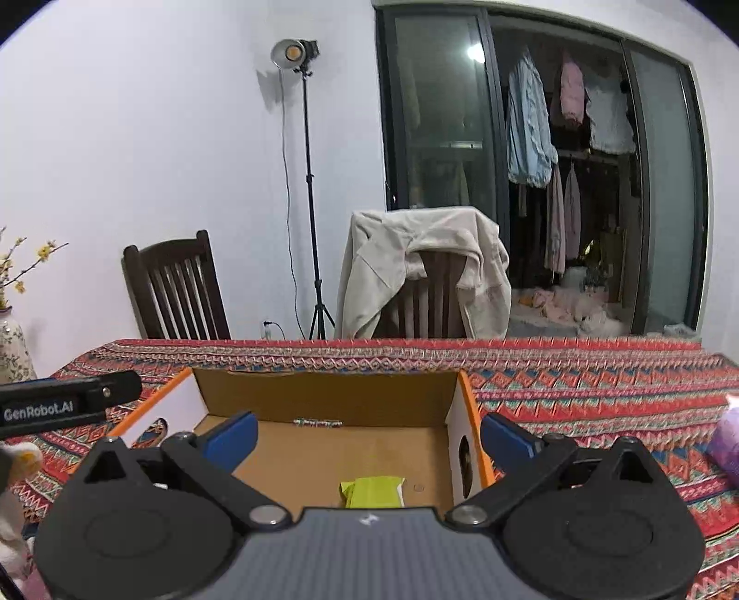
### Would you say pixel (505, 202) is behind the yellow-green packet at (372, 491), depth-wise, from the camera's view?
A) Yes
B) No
A

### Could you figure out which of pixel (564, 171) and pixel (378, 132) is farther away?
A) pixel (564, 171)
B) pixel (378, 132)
A

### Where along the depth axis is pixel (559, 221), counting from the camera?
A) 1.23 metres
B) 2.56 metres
B

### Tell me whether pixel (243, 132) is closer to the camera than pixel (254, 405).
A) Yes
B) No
B

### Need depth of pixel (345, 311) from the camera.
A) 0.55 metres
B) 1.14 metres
B

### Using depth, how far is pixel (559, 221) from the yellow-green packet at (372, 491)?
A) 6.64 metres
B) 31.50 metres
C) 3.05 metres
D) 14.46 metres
C

